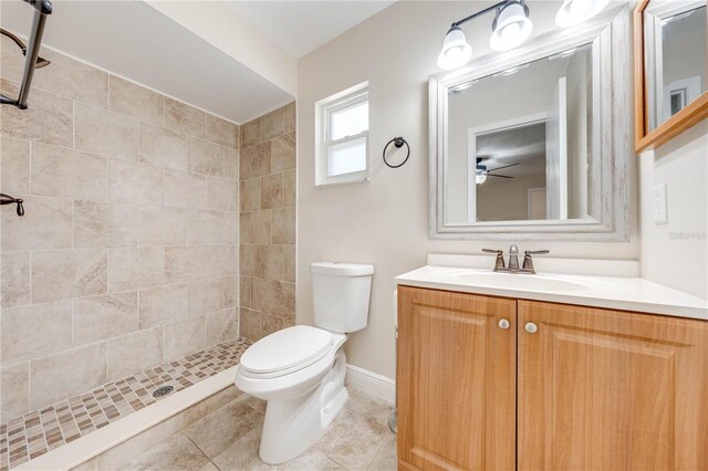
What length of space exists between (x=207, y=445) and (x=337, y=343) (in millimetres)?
744

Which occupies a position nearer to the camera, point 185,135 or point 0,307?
point 0,307

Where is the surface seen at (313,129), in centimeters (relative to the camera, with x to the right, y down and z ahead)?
(-30, -78, 190)

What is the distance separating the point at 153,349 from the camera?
181 centimetres

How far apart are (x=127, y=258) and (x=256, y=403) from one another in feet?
4.17

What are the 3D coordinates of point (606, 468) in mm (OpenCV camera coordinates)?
(627, 578, 639)

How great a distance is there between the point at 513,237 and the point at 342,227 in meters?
0.98

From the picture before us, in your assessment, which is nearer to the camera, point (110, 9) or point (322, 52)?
point (110, 9)

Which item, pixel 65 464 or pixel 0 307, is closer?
pixel 65 464

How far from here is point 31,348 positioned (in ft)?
4.50

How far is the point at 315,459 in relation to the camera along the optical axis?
3.70 ft

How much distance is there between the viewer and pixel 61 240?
4.83 feet

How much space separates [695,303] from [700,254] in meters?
0.14

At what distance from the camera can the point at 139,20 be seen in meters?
1.29

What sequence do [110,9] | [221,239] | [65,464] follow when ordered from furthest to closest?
[221,239] > [110,9] > [65,464]

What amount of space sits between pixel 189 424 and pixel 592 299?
1.79 m

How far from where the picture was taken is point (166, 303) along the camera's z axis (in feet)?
6.22

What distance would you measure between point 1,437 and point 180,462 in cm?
89

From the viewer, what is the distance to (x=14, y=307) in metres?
1.33

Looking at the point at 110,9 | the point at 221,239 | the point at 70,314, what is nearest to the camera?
the point at 110,9

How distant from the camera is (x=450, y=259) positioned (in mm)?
1296

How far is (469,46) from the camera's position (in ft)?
3.99

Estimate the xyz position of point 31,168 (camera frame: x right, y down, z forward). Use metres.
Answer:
(-1.73, -0.36, 1.38)
